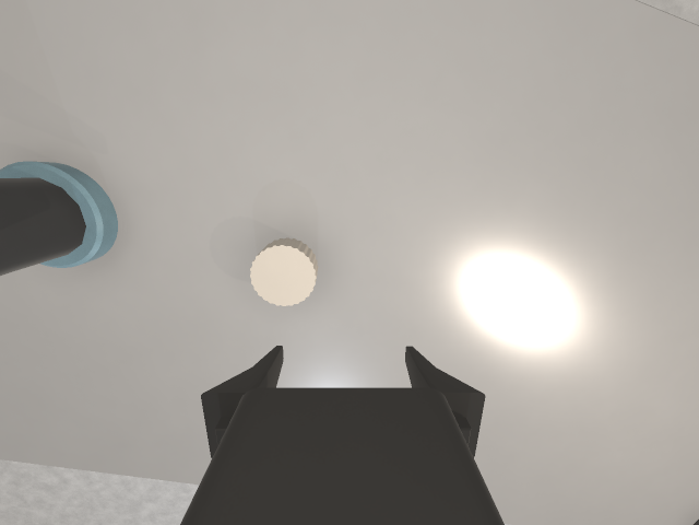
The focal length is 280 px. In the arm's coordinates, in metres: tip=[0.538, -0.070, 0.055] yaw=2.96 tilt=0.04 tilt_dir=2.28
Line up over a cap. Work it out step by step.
Cap: pixel (284, 271)
Spot straight below the gripper: (340, 273)
Gap right in the picture ≈ -0.051 m
Gap up in the picture ≈ 0.012 m
Picture right, in the arm's axes = (cos(yaw), sin(yaw)) = (cos(2.96), sin(2.96)) = (-0.984, 0.181)
Picture up, in the arm's axes = (-sin(yaw), cos(yaw)) = (-0.181, -0.984)
Move = gap right × picture right + gap up × picture up = -0.051 × (-0.984, 0.181) + 0.012 × (-0.181, -0.984) = (0.048, -0.021) m
Goal = tip + move = (0.538, -0.070) + (0.048, -0.021) = (0.586, -0.091) m
Length of the move = √(0.048² + (-0.021)²) = 0.052 m
Already lined up (within 0.02 m)? 0.052 ≥ 0.02, so no
